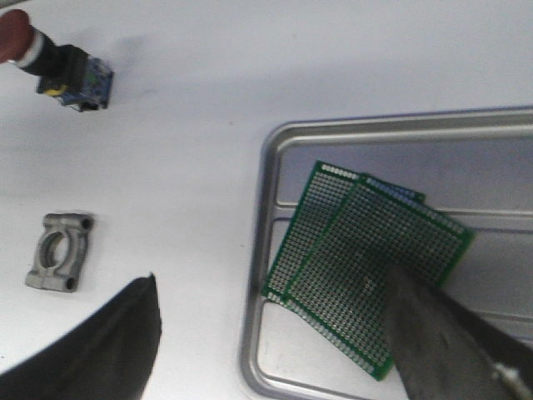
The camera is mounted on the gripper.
> what correction lines the end effector up with the shallow grey ribbed metal tray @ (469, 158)? horizontal and vertical
96mm to the right, then 15mm up.
> how far do the fingers have to go forward to get to the shallow grey ribbed metal tray
97mm.
